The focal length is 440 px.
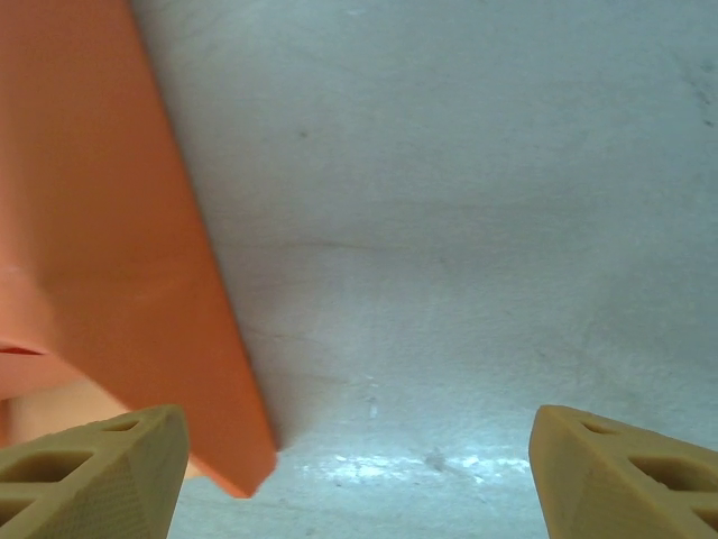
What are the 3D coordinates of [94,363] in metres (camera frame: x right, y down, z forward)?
(-0.060, 0.022, 0.101)

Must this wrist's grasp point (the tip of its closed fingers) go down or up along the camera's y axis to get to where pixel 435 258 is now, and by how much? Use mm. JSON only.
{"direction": "up", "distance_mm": 36}

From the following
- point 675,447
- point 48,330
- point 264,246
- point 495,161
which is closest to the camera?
point 675,447

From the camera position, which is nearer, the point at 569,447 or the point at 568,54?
the point at 569,447

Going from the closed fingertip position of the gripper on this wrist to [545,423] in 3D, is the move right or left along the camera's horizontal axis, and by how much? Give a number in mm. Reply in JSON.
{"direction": "right", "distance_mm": 37}

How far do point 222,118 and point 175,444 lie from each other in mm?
105

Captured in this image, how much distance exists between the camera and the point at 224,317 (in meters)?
0.15

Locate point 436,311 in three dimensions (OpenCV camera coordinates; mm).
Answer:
(24, 13, 129)

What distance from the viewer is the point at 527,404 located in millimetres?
122

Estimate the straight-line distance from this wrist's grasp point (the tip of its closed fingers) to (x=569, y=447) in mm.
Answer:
41

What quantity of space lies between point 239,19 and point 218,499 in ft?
0.56

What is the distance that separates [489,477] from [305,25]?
147 millimetres

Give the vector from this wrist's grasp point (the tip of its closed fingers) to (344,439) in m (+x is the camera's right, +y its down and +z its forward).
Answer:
(-0.004, 0.023, 0.051)

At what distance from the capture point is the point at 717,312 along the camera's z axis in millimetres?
104

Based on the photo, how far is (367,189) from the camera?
13.3 cm

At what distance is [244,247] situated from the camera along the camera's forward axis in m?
0.15

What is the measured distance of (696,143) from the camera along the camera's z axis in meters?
0.10

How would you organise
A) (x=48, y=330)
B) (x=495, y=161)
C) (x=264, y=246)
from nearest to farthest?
(x=48, y=330) < (x=495, y=161) < (x=264, y=246)

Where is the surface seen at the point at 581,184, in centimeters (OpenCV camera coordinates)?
(5.7, -2.1, 11.2)

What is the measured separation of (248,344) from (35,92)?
94 millimetres

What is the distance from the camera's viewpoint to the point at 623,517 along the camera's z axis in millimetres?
64

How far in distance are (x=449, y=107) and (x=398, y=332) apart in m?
0.07

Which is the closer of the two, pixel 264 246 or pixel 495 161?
pixel 495 161

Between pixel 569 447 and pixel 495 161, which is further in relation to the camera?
pixel 495 161

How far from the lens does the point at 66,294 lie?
0.10 meters

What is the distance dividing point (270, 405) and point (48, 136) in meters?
0.10

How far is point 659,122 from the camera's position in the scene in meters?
0.10
